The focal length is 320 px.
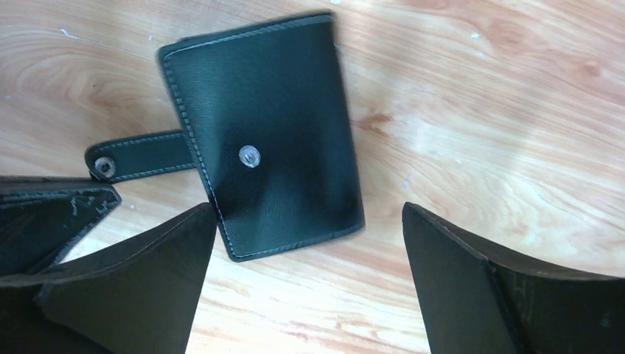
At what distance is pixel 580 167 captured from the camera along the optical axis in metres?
0.172

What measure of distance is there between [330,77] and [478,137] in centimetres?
8.7

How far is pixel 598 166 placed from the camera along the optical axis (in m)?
0.172

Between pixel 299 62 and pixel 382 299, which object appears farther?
pixel 382 299

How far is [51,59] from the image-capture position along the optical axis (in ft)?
0.494

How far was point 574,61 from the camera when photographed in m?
0.155

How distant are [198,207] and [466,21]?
15.1cm

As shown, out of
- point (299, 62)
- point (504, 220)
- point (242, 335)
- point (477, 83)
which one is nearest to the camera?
point (299, 62)

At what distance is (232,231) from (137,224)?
6.5 cm

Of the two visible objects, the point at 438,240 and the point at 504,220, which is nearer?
the point at 438,240

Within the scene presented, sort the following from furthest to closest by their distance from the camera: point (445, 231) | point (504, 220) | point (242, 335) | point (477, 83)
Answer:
point (242, 335) > point (504, 220) > point (477, 83) > point (445, 231)

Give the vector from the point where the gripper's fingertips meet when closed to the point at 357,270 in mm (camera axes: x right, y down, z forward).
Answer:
(35, 39, 41)

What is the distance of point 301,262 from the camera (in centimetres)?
18.8

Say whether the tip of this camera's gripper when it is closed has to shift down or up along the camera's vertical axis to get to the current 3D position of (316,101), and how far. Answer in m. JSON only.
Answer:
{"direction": "up", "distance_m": 0.051}

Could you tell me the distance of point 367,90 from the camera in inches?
6.21

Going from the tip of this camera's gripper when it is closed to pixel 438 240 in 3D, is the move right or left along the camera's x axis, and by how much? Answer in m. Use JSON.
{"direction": "right", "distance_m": 0.051}

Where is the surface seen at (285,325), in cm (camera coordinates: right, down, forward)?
(-1.5, 9.7, 20.2)

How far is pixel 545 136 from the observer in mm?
166

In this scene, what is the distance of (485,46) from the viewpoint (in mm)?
152

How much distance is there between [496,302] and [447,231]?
0.033 meters

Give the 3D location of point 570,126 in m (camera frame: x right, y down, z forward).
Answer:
(0.138, -0.026, 0.165)

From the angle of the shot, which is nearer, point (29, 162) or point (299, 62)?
point (299, 62)

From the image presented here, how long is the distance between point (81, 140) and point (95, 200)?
1.69 inches

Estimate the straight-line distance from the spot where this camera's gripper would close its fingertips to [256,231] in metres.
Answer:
0.022

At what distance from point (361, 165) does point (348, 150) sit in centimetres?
2.1

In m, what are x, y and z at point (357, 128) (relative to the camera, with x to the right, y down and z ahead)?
(0.025, -0.024, 0.164)

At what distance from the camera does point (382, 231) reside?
0.183m
